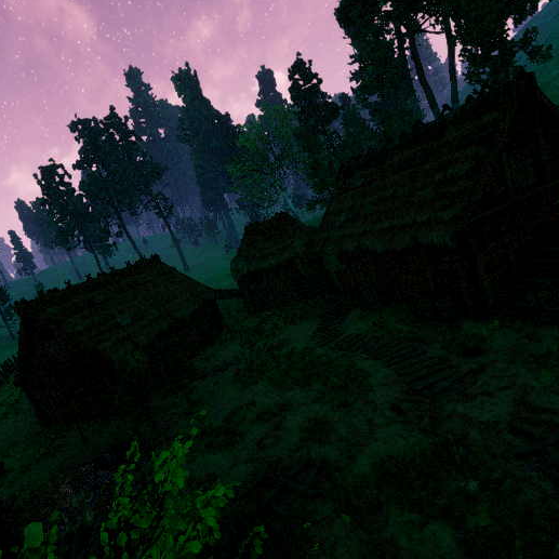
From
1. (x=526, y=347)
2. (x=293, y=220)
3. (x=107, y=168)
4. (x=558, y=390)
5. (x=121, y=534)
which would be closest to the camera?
(x=121, y=534)

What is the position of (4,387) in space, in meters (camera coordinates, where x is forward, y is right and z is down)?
(27.75, -23.68, 9.28)

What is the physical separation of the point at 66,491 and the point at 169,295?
46.0 ft

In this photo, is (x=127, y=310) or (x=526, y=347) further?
(x=127, y=310)

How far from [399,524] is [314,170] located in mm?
50320

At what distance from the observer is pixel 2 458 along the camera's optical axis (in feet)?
56.9

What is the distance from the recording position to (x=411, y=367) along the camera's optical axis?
11966 millimetres

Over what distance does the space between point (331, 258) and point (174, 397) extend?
12.8m

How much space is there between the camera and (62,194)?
6438cm

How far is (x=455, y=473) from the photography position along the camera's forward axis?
23.1ft

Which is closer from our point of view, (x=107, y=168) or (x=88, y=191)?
(x=88, y=191)

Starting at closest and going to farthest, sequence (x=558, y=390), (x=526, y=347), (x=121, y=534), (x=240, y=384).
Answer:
(x=121, y=534) → (x=558, y=390) → (x=526, y=347) → (x=240, y=384)

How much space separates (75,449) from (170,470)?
1848cm

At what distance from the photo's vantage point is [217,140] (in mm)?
80184

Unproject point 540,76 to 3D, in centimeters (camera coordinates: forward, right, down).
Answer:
(7116, 4877, -3813)

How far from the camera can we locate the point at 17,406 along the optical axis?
25.4m

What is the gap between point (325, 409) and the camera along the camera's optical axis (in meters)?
11.2

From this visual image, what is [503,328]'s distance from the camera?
1247cm

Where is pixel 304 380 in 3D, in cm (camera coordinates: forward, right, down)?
(1352, 95, 396)

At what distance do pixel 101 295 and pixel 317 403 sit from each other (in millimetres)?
16792

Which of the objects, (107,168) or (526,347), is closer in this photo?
(526,347)

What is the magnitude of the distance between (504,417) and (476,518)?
3.01 meters

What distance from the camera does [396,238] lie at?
52.9 ft
